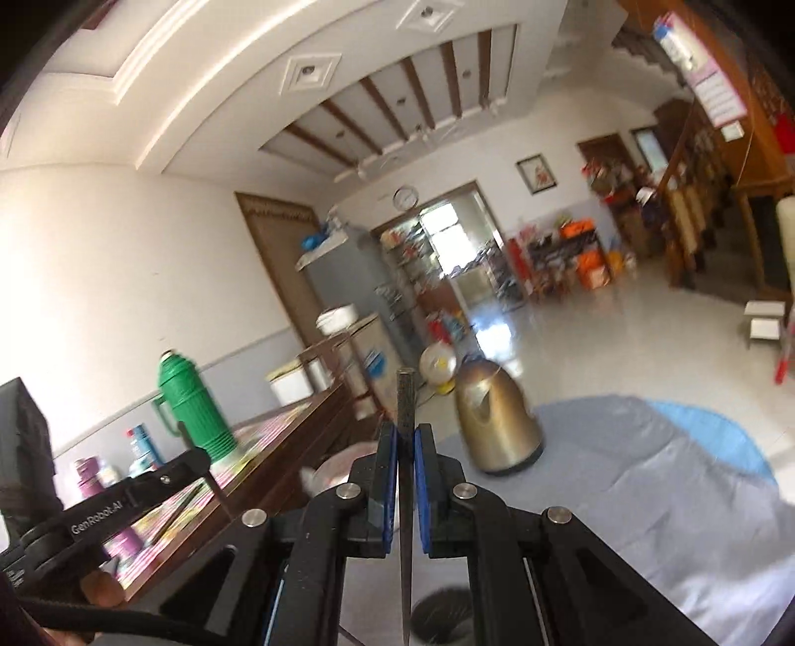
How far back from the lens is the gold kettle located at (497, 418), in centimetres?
Looks like 51.5cm.

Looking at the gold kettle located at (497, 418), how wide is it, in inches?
5.2in, roughly.

